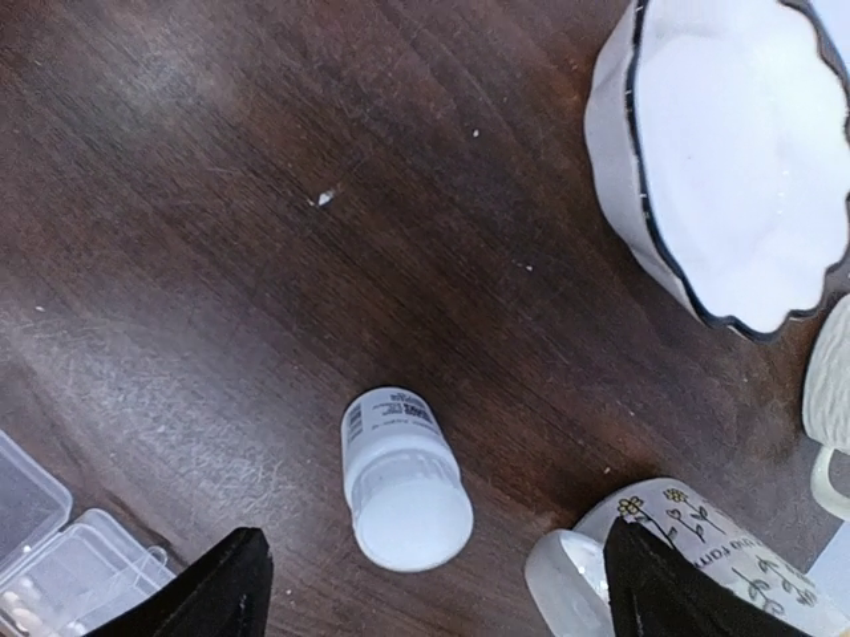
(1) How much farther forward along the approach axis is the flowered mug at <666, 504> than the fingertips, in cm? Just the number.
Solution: 5.2
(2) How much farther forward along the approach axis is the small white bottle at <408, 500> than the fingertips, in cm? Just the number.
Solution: 1.0
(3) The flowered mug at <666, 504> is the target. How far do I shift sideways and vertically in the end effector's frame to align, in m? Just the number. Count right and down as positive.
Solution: [0.096, 0.049]
